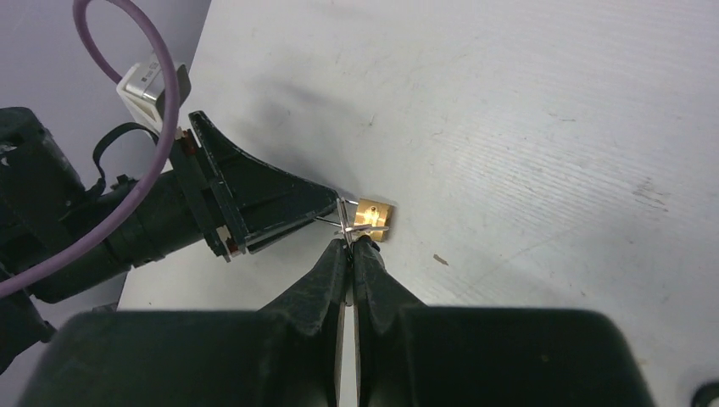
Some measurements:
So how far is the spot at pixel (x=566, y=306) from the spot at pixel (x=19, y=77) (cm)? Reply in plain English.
roughly 54.1 centimeters
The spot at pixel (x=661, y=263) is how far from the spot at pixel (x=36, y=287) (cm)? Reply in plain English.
My estimate is 36.3 centimeters.
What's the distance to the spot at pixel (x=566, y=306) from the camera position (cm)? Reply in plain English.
Roughly 22.2 centimeters from the viewpoint.
